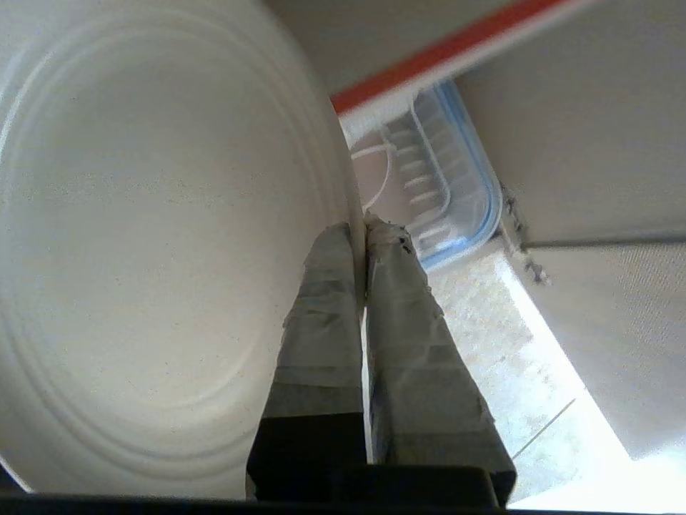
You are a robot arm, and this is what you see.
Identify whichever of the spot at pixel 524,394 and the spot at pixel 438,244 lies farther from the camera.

the spot at pixel 524,394

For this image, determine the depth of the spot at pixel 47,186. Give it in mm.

186 mm

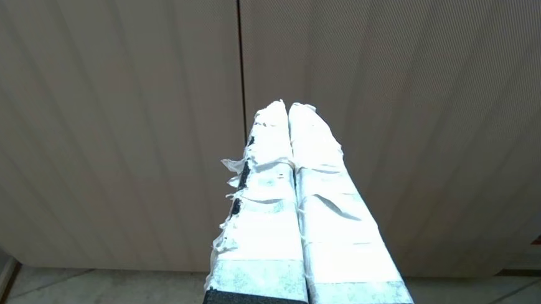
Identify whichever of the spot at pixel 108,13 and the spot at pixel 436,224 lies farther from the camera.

the spot at pixel 436,224

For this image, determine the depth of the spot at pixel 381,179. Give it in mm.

491 mm

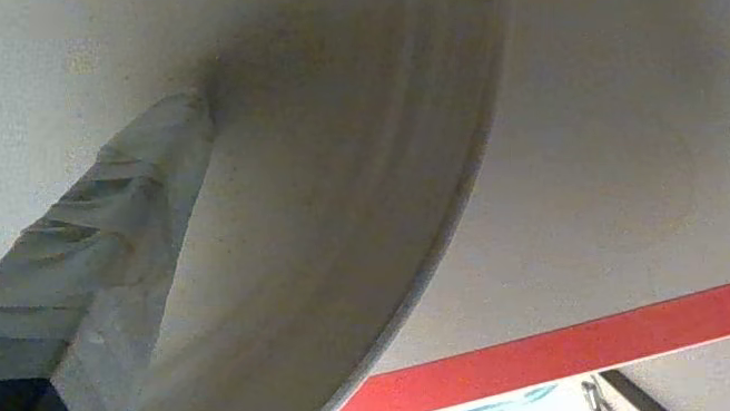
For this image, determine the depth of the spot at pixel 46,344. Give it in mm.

79 mm

